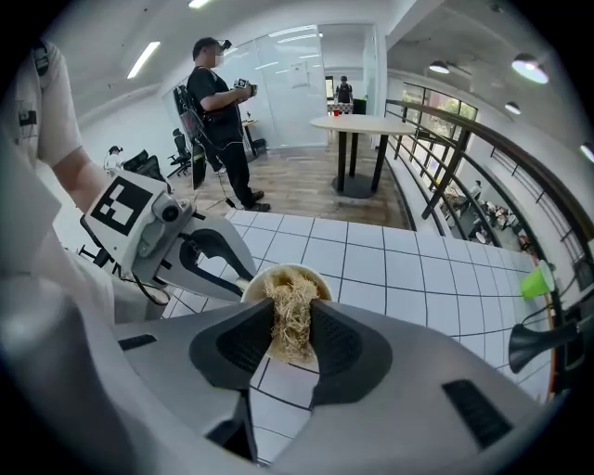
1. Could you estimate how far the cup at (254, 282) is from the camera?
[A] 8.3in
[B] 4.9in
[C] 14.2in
[B]
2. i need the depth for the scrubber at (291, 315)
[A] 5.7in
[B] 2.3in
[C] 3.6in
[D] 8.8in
[C]
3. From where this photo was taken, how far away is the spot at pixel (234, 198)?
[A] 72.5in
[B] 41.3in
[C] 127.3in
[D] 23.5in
[A]
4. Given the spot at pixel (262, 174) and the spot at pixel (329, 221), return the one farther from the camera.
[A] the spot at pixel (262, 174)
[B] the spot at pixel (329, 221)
[A]
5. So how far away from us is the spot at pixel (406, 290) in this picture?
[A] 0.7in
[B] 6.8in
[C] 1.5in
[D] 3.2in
[B]
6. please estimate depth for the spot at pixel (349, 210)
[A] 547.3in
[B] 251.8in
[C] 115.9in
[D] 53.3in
[D]
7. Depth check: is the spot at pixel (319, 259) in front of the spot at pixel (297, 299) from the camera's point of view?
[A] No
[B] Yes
[A]
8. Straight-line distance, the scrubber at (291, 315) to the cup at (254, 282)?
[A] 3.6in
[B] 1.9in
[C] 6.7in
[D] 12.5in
[B]
